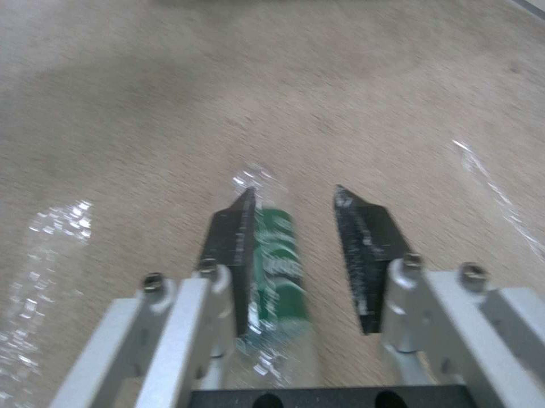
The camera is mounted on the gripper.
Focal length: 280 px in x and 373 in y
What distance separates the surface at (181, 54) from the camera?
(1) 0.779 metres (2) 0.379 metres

(2) 0.379 metres

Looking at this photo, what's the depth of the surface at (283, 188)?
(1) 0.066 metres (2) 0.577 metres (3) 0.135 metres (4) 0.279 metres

(4) 0.279 metres

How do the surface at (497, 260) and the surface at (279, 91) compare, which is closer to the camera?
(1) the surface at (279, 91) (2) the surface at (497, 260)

(2) the surface at (497, 260)

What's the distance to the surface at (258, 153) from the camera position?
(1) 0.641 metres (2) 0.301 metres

(2) 0.301 metres

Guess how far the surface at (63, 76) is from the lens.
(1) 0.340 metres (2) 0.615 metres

(1) 0.340 metres

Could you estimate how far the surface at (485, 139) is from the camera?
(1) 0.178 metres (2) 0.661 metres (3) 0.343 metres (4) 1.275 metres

(3) 0.343 metres

